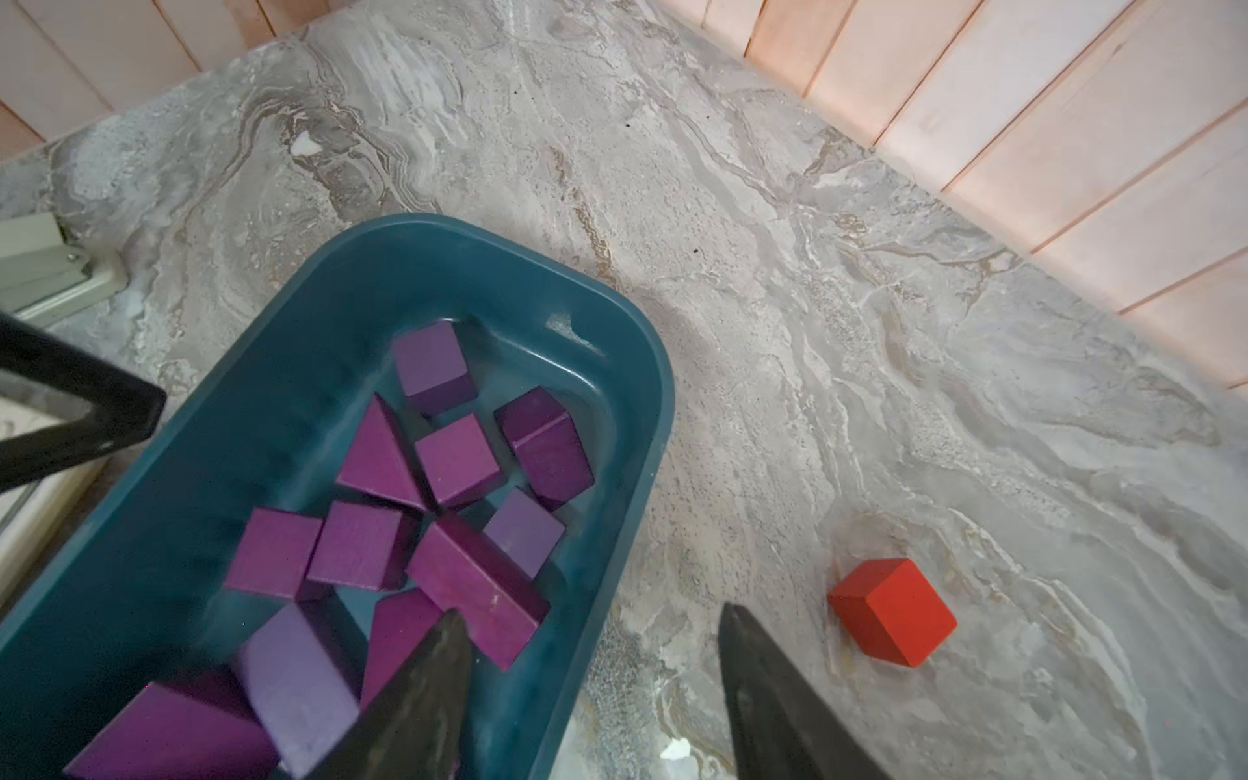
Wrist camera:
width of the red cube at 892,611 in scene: 4.1 centimetres
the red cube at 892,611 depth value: 18.6 centimetres
